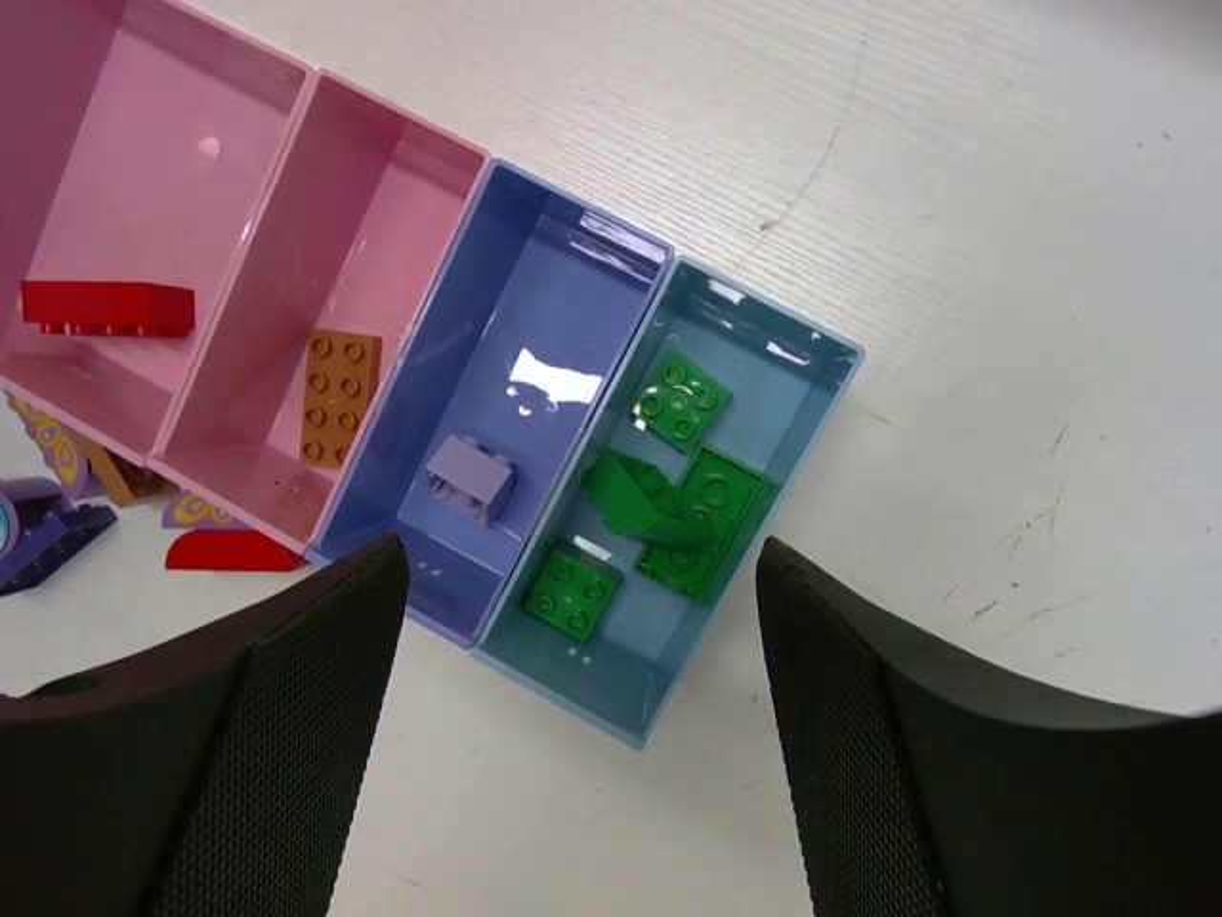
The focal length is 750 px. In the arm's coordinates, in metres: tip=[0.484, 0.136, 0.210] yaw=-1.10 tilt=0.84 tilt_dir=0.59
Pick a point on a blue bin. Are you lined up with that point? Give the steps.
Blue bin: pixel (787, 371)
Where the gripper would land if lowered vertically: (646, 490)
Offset right in the image ≈ 0.058 m
Offset up in the image ≈ 0.049 m
Image right, in the arm's axes = (cos(yaw), sin(yaw)) = (cos(-1.10), sin(-1.10)) = (0.454, -0.891)
Image up, in the arm's axes = (-sin(yaw), cos(yaw)) = (0.891, 0.454)
Move = offset right × image right + offset up × image up = 0.058 × (0.454, -0.891) + 0.049 × (0.891, 0.454) = (0.070, -0.029) m
New position = tip + move = (0.484, 0.136) + (0.070, -0.029) = (0.554, 0.107) m
Length of the move = √(0.070² + (-0.029)²) = 0.076 m
Lined up (within 0.02 m)? 0.076 ≥ 0.02, so no
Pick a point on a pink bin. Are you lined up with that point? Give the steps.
Pink bin: pixel (146, 113)
Where the gripper would land if lowered vertically: (646, 490)
Offset right in the image ≈ -0.244 m
Offset up in the image ≈ 0.173 m
Image right, in the arm's axes = (cos(yaw), sin(yaw)) = (cos(-1.10), sin(-1.10)) = (0.454, -0.891)
Image up, in the arm's axes = (-sin(yaw), cos(yaw)) = (0.891, 0.454)
Move = offset right × image right + offset up × image up = -0.244 × (0.454, -0.891) + 0.173 × (0.891, 0.454) = (0.043, 0.296) m
New position = tip + move = (0.484, 0.136) + (0.043, 0.296) = (0.527, 0.432) m
Length of the move = √(0.043² + 0.296²) = 0.299 m
Lined up (within 0.02 m)? 0.299 ≥ 0.02, so no
